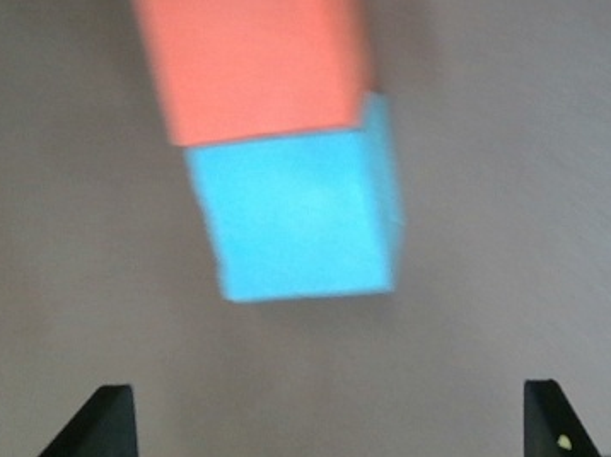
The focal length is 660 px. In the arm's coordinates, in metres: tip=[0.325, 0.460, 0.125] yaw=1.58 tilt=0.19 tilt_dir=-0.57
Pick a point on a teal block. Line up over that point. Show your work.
Teal block: at (304, 219)
Where the gripper would land: (361, 271)
Gap right in the image: about -0.020 m
Gap up in the image: about 0.018 m
Image right, in the arm's axes = (cos(yaw), sin(yaw)) = (cos(1.58), sin(1.58)) = (-0.009, 1.000)
Image up, in the arm's axes = (-sin(yaw), cos(yaw)) = (-1.000, -0.009)
Move = gap right * image right + gap up * image up = -0.020 * (-0.009, 1.000) + 0.018 * (-1.000, -0.009) = (-0.018, -0.020) m
Target = tip + move = (0.325, 0.460) + (-0.018, -0.020) = (0.307, 0.440) m
Length of the move = sqrt((-0.018)^2 + (-0.020)^2) = 0.027 m
Lined up to begin with (within 0.02 m)? 0.027 >= 0.02, so no
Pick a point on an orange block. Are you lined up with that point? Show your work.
Orange block: at (255, 40)
Where the gripper would land: (361, 271)
Gap right in the image: about -0.033 m
Gap up in the image: about 0.078 m
Image right, in the arm's axes = (cos(yaw), sin(yaw)) = (cos(1.58), sin(1.58)) = (-0.009, 1.000)
Image up, in the arm's axes = (-sin(yaw), cos(yaw)) = (-1.000, -0.009)
Move = gap right * image right + gap up * image up = -0.033 * (-0.009, 1.000) + 0.078 * (-1.000, -0.009) = (-0.078, -0.034) m
Target = tip + move = (0.325, 0.460) + (-0.078, -0.034) = (0.247, 0.426) m
Length of the move = sqrt((-0.078)^2 + (-0.034)^2) = 0.085 m
Lined up (within 0.02 m)? 0.085 >= 0.02, so no
